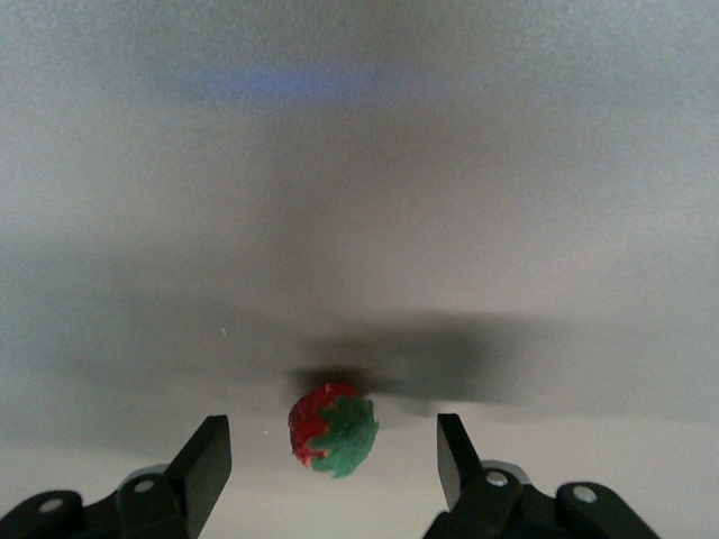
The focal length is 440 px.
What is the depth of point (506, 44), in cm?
9.8
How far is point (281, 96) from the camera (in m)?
0.11
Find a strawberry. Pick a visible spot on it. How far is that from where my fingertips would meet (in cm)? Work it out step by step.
Where the fingertips would meet: at (333, 429), depth ~ 16.4 cm
Strawberry: at (333, 426), depth ~ 14.8 cm
Forward = object depth - fingertip depth = 14.8 - 16.4 = -1.6 cm
Right of the fingertips ~ 0.1 cm
Down from the fingertips ~ -0.7 cm
Straight-line distance = sqrt(forward**2 + right**2 + down**2) = sqrt((-1.6)**2 + 0.1**2 + (-0.7)**2) = 1.7 cm
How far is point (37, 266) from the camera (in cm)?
15.7
